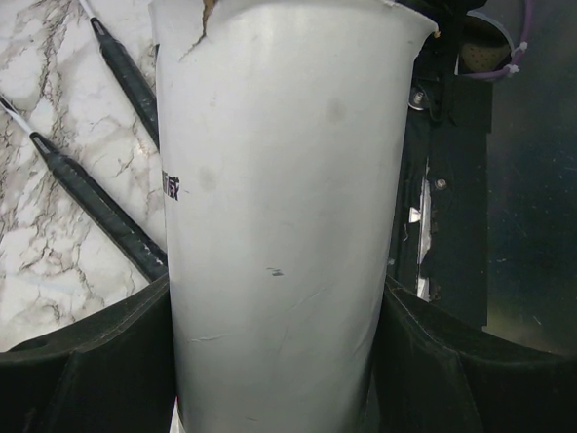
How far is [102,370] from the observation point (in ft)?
0.25

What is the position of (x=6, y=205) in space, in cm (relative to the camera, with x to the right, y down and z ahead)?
(-26.0, -1.0, 35.2)

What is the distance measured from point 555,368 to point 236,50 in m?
0.07

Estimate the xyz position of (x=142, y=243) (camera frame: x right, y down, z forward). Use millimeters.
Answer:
(-121, 22, 318)

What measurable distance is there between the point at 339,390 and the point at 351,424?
1.8cm

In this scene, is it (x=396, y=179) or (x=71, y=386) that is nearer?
(x=71, y=386)

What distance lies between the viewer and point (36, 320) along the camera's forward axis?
12.45 inches

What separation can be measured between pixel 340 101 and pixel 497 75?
1.399 ft

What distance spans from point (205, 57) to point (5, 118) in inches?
16.38

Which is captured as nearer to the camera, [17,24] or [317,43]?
[317,43]

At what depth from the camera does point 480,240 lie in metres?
0.35

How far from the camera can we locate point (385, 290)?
11.4 cm

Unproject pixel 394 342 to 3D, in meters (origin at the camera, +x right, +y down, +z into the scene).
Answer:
(0.028, 0.033, 0.099)

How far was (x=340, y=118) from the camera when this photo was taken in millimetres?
75

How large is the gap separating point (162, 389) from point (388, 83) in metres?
0.10

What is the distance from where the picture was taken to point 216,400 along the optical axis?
0.09 metres

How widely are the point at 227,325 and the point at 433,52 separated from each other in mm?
416

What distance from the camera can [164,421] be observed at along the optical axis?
0.11 meters

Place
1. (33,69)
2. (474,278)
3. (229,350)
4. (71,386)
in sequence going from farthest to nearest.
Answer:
(33,69) → (474,278) → (229,350) → (71,386)

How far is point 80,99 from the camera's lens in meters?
0.40

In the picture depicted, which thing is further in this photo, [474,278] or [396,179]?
[474,278]

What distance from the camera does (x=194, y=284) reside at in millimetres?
90

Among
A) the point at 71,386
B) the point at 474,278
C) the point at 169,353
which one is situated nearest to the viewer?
the point at 71,386
